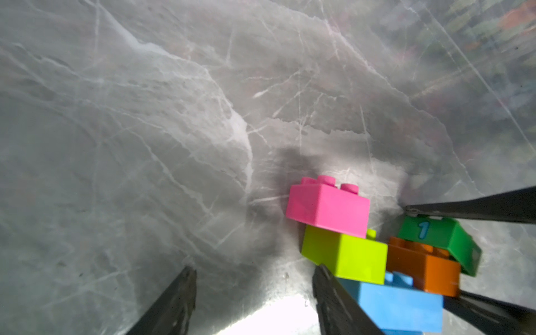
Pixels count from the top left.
how much to nudge the hand left or right for the green brick at (x=444, y=234)
Answer:
Right by 0.114 m.
distance camera the green brick at (x=444, y=234)
Answer:
About 0.115 m.
Estimate the distance from the fingertips to the orange brick at (x=434, y=272).
Answer:
About 0.098 m.
What's the planar correction from the current tool axis to the light-blue brick at (x=399, y=307)?
Answer:
Right by 0.071 m and down by 0.013 m.
Is the gripper currently to the right of the lime brick at (x=354, y=257), so that it must move left? (yes/no)
Answer:
No.
